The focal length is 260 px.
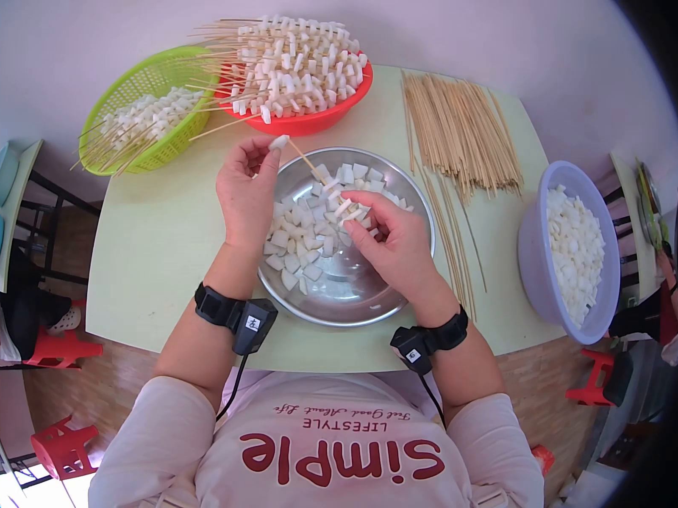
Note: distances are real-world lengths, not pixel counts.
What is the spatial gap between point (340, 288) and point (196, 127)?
34.9cm

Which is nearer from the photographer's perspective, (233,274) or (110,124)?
(233,274)

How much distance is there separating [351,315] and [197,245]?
24.0cm

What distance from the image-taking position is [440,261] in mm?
370

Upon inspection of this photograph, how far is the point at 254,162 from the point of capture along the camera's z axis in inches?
11.72

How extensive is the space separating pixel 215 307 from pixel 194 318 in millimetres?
34

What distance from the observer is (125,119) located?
10.81 inches

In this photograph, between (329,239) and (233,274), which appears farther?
(329,239)

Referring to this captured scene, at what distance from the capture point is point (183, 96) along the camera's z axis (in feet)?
1.093

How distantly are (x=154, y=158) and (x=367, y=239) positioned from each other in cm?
34.8

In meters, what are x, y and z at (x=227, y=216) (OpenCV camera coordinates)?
(-0.119, -0.040, 0.258)

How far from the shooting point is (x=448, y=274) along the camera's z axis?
0.367 m

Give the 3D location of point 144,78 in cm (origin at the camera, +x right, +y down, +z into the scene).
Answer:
(-40.5, -38.7, 34.6)

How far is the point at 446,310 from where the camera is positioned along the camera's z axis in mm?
272

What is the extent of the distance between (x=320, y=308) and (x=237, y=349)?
0.119 metres

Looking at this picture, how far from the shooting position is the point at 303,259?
1.145 ft

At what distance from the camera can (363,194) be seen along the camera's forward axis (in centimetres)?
27.1

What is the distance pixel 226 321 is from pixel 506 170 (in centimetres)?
50.8

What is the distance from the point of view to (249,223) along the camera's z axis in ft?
0.820

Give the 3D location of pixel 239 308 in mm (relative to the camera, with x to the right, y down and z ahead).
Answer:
(-110, 62, 272)
